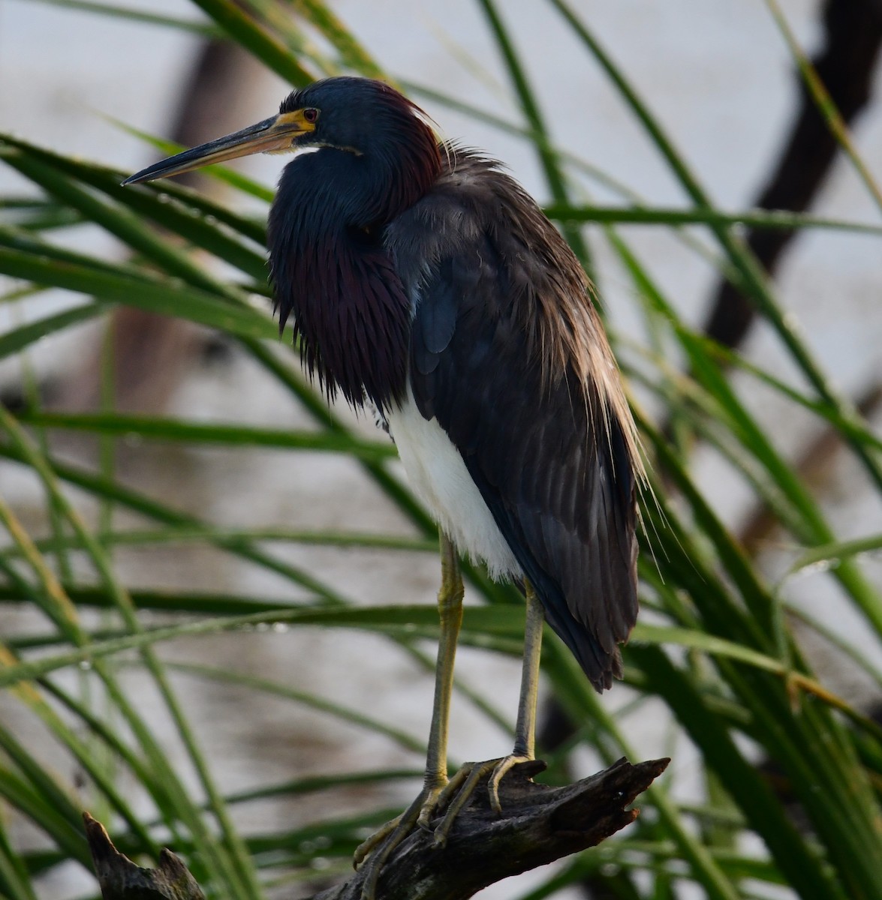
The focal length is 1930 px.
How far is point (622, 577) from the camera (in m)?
0.973
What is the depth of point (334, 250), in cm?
100.2
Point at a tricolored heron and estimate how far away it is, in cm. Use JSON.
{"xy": [459, 373], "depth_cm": 97.8}
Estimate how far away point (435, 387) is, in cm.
98.5
